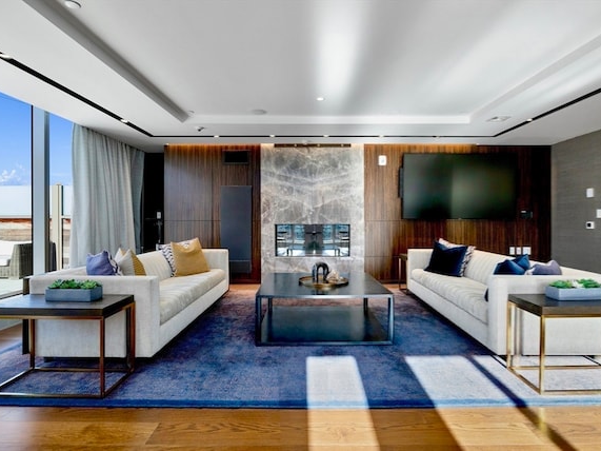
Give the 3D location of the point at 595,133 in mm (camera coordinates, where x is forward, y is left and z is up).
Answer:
(5157, -4165, 1301)

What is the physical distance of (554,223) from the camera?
6.10 meters

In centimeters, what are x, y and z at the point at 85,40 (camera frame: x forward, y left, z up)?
(270, 156, 134)

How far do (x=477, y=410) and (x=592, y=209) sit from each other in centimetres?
462

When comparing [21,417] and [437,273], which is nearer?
[21,417]

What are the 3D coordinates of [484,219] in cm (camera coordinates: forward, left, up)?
(622, -313, 10)

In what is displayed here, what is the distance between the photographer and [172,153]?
245 inches

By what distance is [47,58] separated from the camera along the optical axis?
285 cm

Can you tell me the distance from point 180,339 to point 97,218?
9.51 ft

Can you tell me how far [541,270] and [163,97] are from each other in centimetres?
410

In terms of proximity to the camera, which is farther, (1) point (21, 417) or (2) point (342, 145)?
(2) point (342, 145)

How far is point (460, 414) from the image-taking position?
81.2 inches

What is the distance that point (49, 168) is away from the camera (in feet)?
15.1

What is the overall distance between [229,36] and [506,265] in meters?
2.88

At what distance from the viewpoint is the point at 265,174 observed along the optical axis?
6.15 metres

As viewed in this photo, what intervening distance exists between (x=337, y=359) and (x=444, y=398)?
2.76 ft

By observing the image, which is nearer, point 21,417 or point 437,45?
point 21,417

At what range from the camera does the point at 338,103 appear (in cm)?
435

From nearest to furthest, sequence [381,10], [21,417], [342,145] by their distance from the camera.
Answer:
1. [21,417]
2. [381,10]
3. [342,145]

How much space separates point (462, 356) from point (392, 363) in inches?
23.5

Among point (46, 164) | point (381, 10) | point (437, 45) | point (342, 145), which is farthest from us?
point (342, 145)

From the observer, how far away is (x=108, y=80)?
333 cm

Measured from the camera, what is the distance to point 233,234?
6.18 meters
